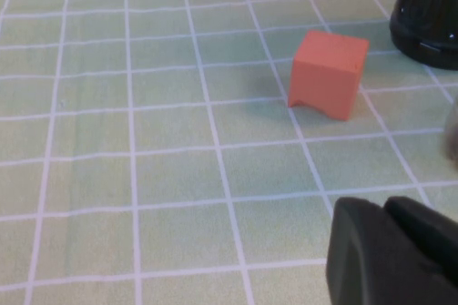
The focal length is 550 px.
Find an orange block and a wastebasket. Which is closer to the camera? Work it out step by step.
Orange block: at (329, 60), depth ≈ 30.6 cm
Wastebasket: at (424, 16), depth ≈ 33.9 cm
Comparison: 30.6 < 33.9
Closer: orange block
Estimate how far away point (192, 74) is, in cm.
36.2
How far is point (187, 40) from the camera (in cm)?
39.1
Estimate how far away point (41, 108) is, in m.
0.341
